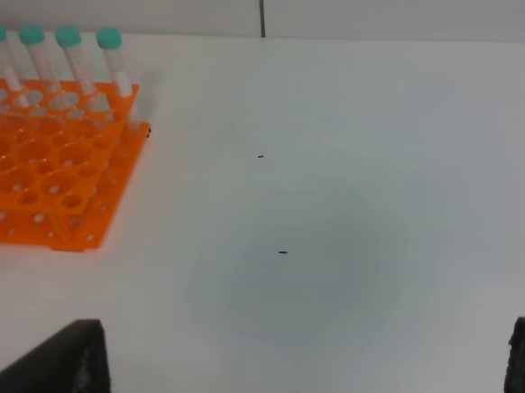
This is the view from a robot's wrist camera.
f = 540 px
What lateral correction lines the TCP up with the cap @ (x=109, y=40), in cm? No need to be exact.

left 16 cm

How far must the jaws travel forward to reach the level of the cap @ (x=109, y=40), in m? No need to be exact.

0.40 m

